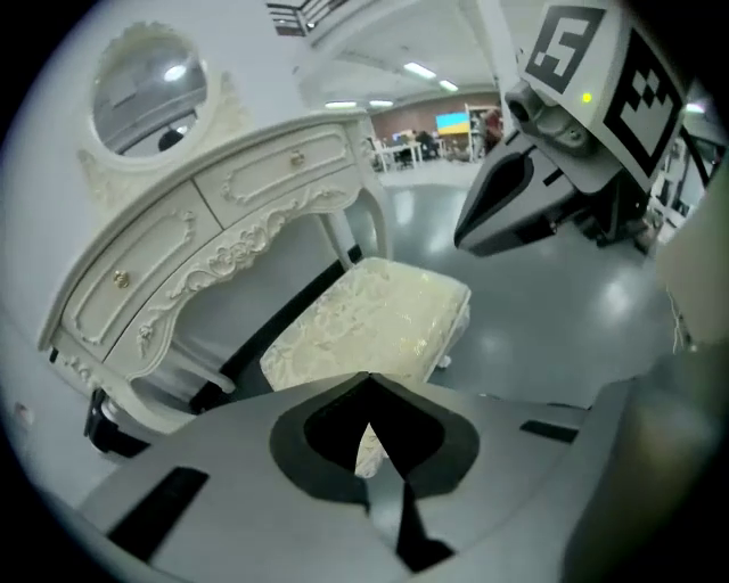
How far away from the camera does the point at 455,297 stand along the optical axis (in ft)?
0.88

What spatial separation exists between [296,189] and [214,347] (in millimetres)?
797

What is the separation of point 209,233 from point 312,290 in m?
0.73

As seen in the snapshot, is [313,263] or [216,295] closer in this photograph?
[216,295]

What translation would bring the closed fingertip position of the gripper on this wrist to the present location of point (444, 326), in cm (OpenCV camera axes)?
(11.2, 0.5, 13.4)

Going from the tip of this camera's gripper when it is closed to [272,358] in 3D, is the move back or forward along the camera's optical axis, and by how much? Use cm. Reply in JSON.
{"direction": "forward", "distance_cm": 15.6}

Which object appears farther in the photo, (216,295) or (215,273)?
(216,295)

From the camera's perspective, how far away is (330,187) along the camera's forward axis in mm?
392

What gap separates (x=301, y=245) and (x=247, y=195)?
567 mm

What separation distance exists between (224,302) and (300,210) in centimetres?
58.4

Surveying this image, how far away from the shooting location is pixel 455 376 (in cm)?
56.4

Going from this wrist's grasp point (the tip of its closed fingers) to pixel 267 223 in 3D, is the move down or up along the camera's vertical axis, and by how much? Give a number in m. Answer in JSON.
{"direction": "up", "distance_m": 0.191}

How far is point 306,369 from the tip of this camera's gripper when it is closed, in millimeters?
176

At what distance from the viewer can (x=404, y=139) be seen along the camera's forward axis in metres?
3.94

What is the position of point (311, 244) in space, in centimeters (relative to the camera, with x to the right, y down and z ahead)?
(-29.1, -23.5, 87.9)

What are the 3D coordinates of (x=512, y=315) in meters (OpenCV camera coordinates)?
(0.681, 0.131, 0.654)

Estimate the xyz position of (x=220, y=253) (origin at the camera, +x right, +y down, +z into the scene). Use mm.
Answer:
(-281, -67, 270)

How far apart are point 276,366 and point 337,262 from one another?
847 millimetres

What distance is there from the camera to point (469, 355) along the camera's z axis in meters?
0.60

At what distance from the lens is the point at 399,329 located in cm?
25.5

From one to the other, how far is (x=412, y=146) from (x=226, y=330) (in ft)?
18.98

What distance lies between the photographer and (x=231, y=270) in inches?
11.66

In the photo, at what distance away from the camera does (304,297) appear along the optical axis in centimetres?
94.2

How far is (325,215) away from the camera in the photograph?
0.83 m

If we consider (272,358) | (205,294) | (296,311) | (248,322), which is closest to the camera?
(272,358)

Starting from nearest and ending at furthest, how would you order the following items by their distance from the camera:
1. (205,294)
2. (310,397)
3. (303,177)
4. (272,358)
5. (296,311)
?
(310,397)
(272,358)
(303,177)
(205,294)
(296,311)

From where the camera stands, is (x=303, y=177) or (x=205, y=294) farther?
(x=205, y=294)
